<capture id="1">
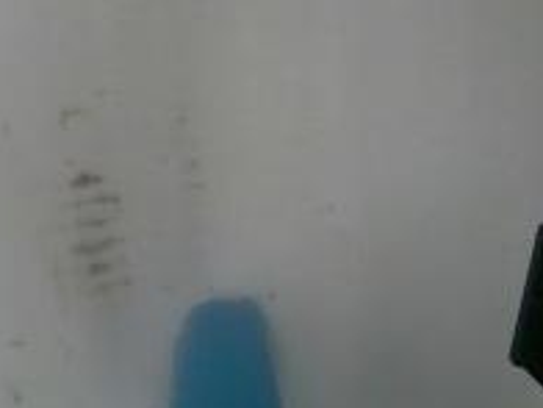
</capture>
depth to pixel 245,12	285 mm
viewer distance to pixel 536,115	302 mm
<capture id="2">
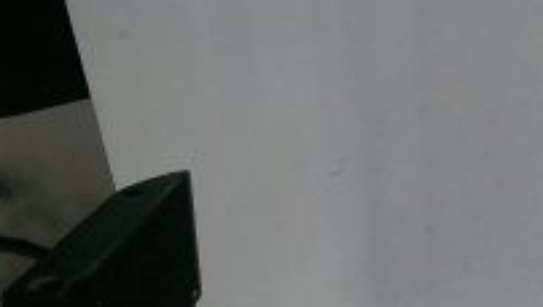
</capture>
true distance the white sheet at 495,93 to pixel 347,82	68 mm
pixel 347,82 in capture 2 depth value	259 mm
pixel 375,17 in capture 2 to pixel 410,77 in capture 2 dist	30 mm
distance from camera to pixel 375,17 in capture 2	252 mm
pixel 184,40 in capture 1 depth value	285 mm
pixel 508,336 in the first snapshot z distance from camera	316 mm
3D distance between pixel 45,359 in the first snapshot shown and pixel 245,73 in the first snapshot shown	178 mm
